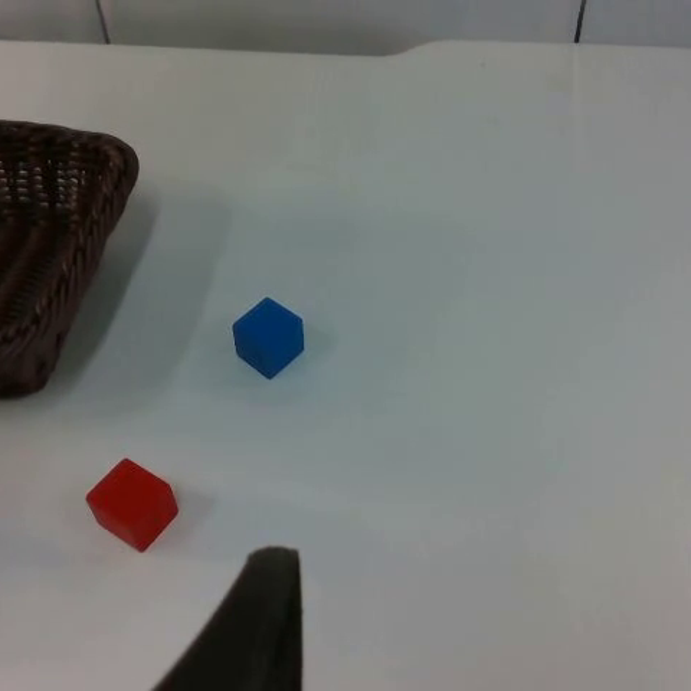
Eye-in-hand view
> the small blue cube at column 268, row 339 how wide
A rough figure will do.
About 4 centimetres, judging by the image.
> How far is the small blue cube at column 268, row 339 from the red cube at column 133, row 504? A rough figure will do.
Roughly 12 centimetres.
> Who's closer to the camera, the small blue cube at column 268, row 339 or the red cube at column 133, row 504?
The red cube is closer.
